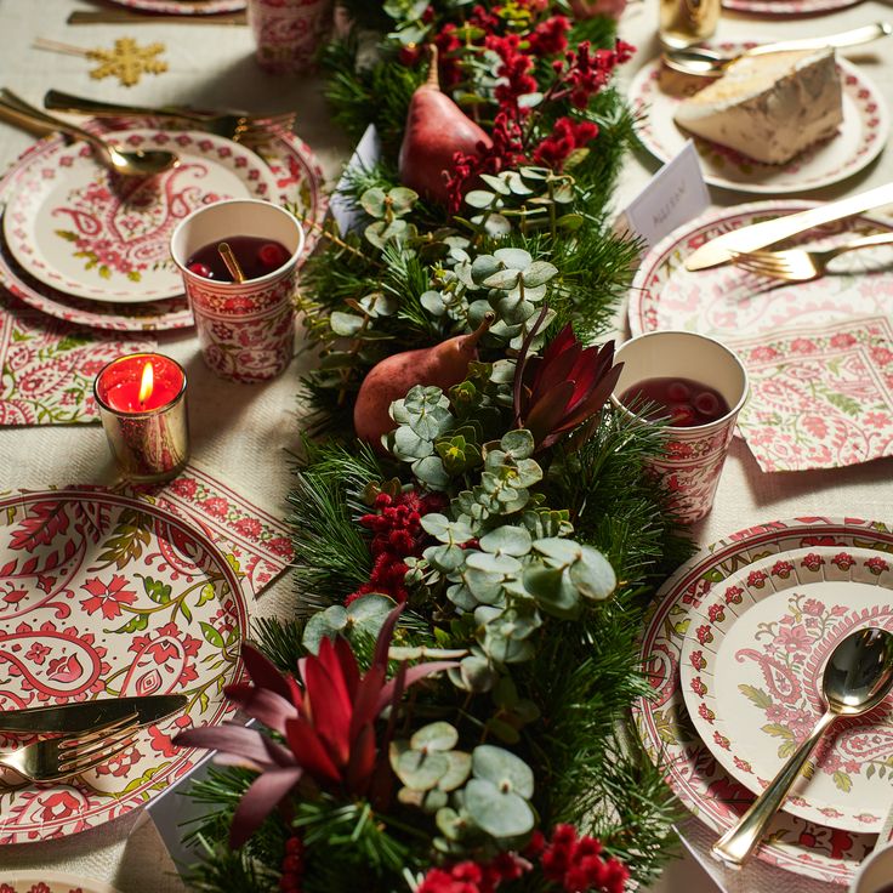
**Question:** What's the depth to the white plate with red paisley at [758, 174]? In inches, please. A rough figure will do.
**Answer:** Somewhere near 48 inches.

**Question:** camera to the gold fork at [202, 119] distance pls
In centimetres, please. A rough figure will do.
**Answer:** That's 124 centimetres.

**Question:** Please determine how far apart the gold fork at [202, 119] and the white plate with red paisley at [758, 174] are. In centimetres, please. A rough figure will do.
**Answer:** The distance is about 43 centimetres.

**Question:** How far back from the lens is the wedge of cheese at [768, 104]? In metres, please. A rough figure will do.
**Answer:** 1.21 metres.

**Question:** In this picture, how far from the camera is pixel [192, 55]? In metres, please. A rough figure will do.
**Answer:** Looks like 1.34 metres.

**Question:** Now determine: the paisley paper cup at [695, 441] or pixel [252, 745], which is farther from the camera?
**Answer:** The paisley paper cup at [695, 441] is further away.

